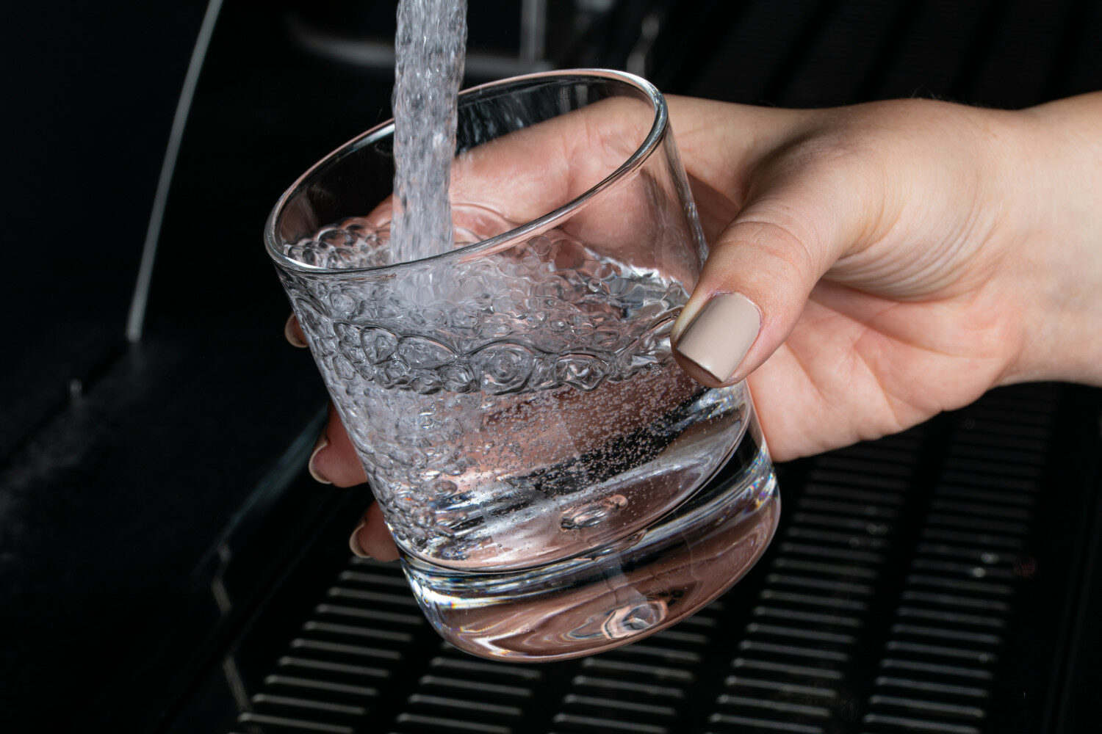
Give me the range from the camera to the clear glass tumbler at column 535, row 370. Reply in plain English. Roughly 0.293 metres.
In this image, which is closer: the thick glass base at column 610, row 577 or the glass rim at column 502, row 237? Reply in plain English. The glass rim is closer.
Find the depth of point column 1066, row 420. Reply in plain English. Roughly 0.433 metres.
distance camera point column 954, row 495
Reply in plain English. I'd say 0.404 metres.
does the camera sit more than 0.4 metres from point column 746, row 274 No.
Tell me the distance between point column 746, row 274 and the thick glass base at column 610, row 577. Reply in plain English. Best guess: 0.066 metres.
How far does the camera sit from point column 584, row 158? Reply in plain English. 0.336 metres from the camera.
Could you tell me how far apart point column 1066, row 420 and the clear glass tumbler at column 535, row 370 really are? Reply in plain English. About 0.198 metres apart.
